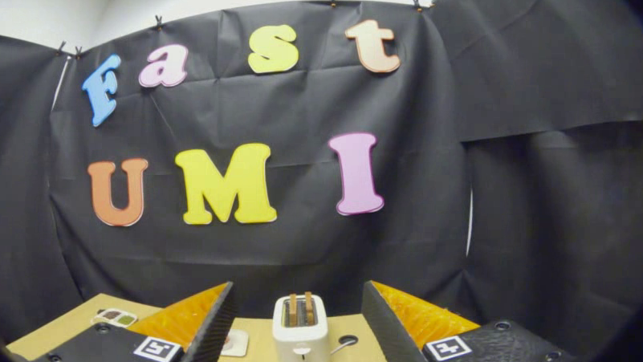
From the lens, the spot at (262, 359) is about 19.9 inches away.
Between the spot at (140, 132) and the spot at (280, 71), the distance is 23.8 inches.
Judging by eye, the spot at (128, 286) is 30.2 inches from the camera.
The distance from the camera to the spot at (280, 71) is 34.0 inches.
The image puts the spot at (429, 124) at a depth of 34.1 inches.
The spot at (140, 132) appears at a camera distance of 31.5 inches.
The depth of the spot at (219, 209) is 32.9 inches.
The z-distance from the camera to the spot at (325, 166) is 34.2 inches.
